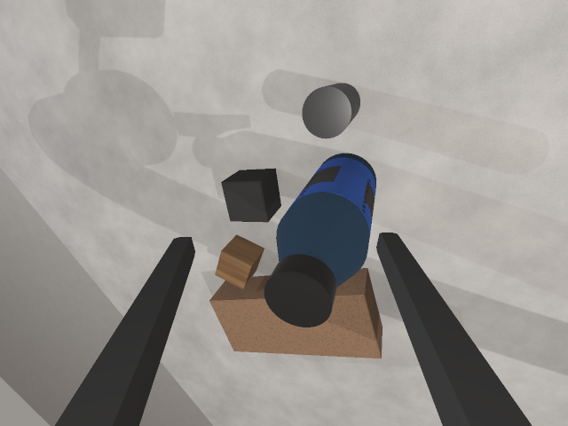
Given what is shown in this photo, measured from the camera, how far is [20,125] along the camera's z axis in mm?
351

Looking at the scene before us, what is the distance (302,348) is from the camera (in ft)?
0.980

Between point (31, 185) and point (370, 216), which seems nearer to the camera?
point (370, 216)

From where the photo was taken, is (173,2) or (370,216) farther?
(173,2)

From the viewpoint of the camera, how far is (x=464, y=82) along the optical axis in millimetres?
195

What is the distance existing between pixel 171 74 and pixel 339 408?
0.444 metres

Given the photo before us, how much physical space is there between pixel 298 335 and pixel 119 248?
0.884 ft

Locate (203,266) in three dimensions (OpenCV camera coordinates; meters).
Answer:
(-0.099, 0.066, 0.354)

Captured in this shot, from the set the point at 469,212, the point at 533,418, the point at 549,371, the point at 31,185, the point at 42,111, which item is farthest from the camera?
the point at 31,185

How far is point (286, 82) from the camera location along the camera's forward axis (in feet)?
0.762

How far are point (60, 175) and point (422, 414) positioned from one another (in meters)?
0.532

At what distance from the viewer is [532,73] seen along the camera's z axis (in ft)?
0.599

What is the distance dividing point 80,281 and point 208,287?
73.01 inches

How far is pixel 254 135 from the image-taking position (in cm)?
26.0

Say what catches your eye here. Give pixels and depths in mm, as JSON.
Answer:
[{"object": "bottle", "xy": [322, 240], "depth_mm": 135}, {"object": "box", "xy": [273, 335], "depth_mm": 304}, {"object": "block", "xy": [239, 261], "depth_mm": 284}, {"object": "cylinder", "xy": [330, 109], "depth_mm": 174}, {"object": "cube", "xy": [252, 195], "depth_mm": 243}]

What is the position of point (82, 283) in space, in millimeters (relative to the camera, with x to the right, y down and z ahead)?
(-1246, 435, 1780)

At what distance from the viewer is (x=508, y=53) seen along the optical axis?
18.2 centimetres

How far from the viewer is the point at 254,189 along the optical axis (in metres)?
0.240
